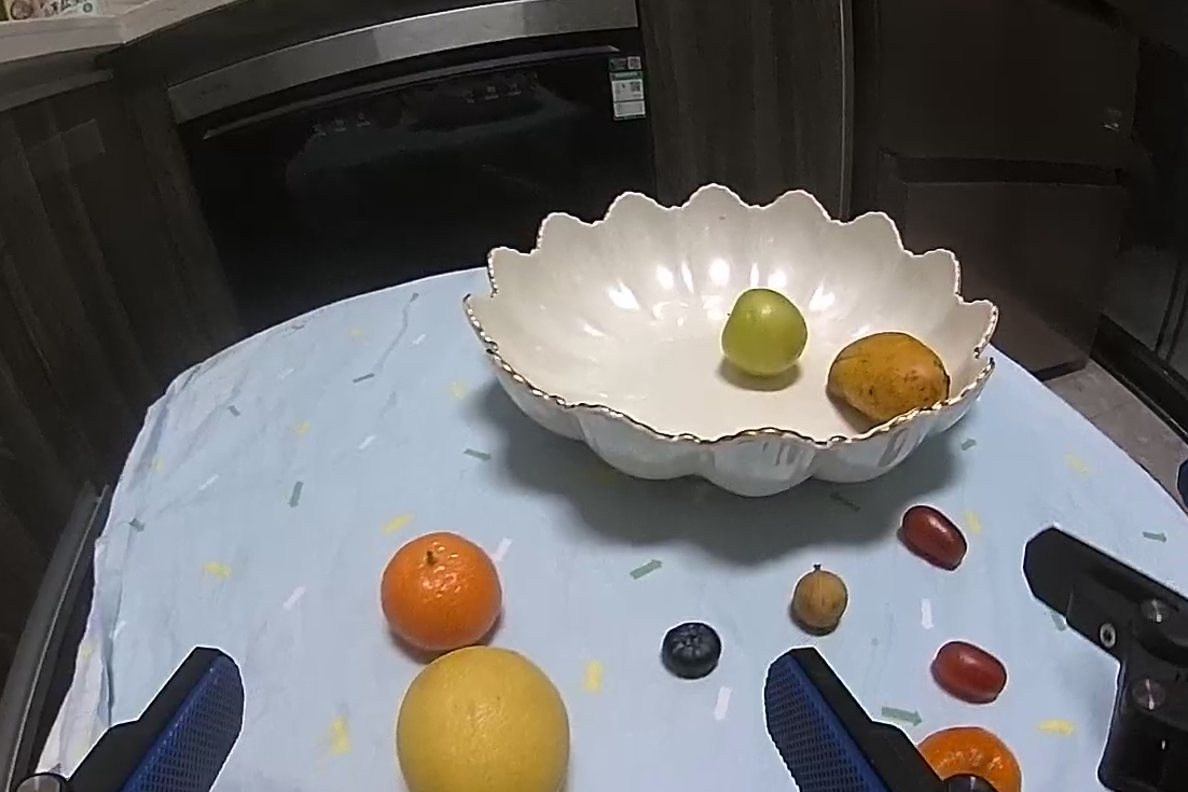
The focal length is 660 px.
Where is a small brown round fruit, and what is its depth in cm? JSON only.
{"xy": [819, 599], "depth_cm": 22.4}
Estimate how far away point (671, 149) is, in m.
0.80
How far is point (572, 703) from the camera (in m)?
0.23
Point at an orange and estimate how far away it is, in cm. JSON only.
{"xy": [442, 599], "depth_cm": 23.8}
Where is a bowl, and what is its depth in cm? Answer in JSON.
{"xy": [597, 327], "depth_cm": 40.9}
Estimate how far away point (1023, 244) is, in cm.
82.1
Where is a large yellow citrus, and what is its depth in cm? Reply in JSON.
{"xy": [484, 731], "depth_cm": 17.3}
